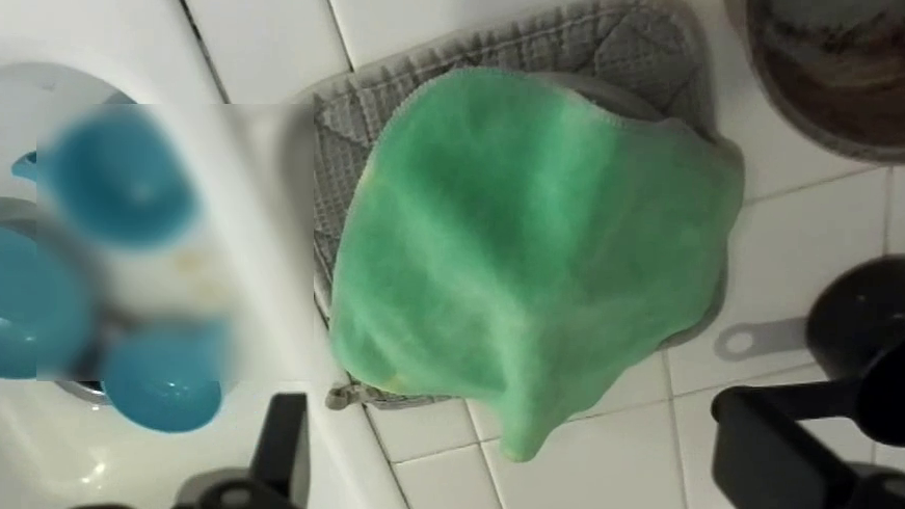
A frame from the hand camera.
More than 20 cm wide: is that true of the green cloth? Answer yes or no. no
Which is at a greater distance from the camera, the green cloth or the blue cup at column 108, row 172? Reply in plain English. That would be the blue cup.
